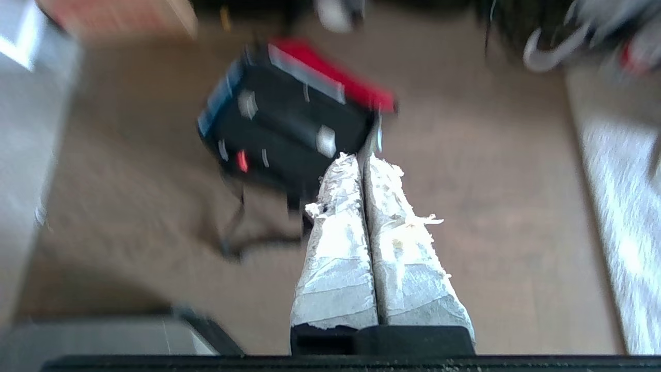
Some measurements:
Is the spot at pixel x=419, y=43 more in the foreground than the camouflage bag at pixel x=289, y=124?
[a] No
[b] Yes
[a] No
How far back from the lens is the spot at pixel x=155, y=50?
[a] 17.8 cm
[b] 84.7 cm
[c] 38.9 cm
[b] 84.7 cm
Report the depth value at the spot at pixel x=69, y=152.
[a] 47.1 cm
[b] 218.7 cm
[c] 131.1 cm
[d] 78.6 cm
[d] 78.6 cm
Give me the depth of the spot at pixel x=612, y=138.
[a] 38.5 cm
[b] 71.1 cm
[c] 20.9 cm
[b] 71.1 cm
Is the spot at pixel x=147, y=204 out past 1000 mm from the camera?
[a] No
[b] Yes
[a] No
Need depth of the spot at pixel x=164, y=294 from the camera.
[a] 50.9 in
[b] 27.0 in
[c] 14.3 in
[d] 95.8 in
[b] 27.0 in
